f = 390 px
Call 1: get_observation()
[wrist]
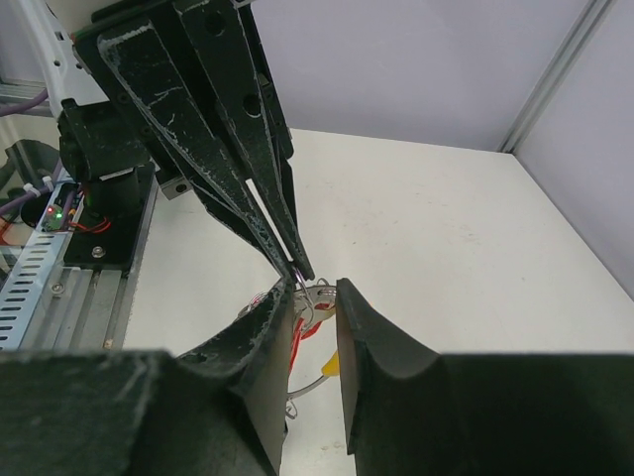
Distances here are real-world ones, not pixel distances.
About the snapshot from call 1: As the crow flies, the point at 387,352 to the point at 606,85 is 0.812m.
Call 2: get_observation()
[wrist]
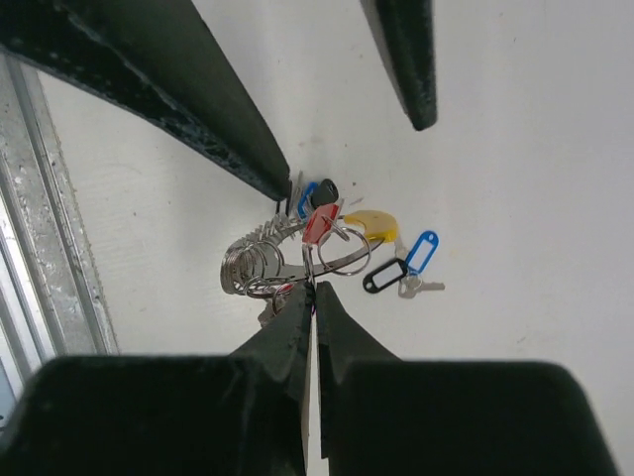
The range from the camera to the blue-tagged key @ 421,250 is 0.386m.
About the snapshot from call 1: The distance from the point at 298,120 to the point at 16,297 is 0.564m.
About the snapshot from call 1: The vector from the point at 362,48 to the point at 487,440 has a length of 0.761m.
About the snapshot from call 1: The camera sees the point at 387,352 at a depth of 0.078m.
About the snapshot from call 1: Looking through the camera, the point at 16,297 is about 0.393m away.
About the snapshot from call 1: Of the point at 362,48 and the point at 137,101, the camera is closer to the point at 137,101.
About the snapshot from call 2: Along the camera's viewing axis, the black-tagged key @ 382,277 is 0.379m out.
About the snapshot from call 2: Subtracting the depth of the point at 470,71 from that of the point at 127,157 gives -0.055m.
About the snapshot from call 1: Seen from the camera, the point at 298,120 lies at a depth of 0.784m.
